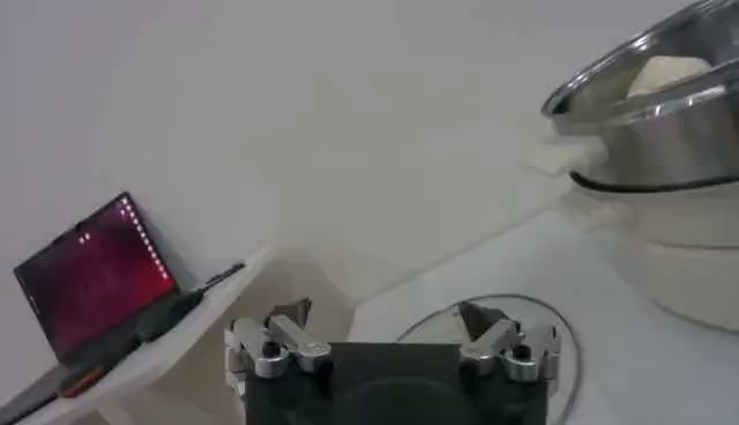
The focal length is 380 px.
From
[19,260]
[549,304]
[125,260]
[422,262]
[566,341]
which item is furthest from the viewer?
[19,260]

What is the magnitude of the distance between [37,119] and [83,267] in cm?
32.6

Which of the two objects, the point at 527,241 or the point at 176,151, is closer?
the point at 527,241

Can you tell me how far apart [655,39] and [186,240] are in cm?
85.1

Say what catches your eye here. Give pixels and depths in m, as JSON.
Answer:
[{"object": "laptop", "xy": [95, 277], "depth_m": 0.839}]

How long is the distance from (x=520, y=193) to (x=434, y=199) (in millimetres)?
153

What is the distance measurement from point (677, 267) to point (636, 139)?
12.2 cm

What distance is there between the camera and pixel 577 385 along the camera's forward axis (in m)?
0.355

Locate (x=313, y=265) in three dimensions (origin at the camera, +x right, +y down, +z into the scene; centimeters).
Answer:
(-11.1, 10.8, 79.3)

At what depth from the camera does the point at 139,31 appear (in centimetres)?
70.3

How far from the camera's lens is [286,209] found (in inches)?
30.09

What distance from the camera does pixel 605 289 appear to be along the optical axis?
43.7cm

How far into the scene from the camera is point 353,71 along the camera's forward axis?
664 millimetres

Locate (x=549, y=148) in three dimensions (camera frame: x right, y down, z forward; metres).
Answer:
(0.155, -0.055, 0.322)

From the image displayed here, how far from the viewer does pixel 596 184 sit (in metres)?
0.321

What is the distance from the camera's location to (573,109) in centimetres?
41.5

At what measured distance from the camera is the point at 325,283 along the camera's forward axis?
0.803 metres

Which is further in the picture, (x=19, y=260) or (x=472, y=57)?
(x=19, y=260)
